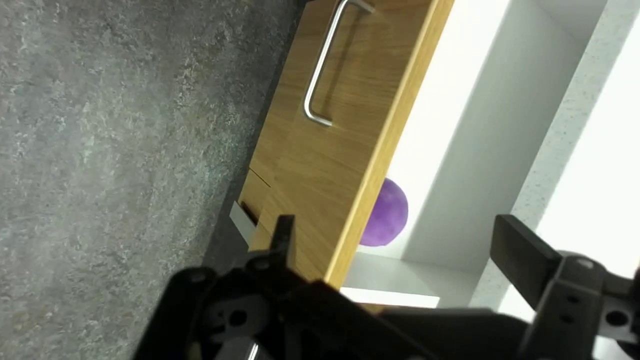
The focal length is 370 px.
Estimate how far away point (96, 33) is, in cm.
85.1
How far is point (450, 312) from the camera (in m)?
0.097
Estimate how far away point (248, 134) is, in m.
1.074
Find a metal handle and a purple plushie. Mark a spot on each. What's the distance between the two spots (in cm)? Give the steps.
Metal handle: at (314, 116), depth ≈ 34.4 cm
Purple plushie: at (387, 219), depth ≈ 36.9 cm
Gap across the image ≈ 12.3 cm
Depth gap = 36.9 − 34.4 = 2.5 cm
Total distance = √(gap across the image² + depth gap²) = √(12.3² + 2.5²) = 12.6 cm
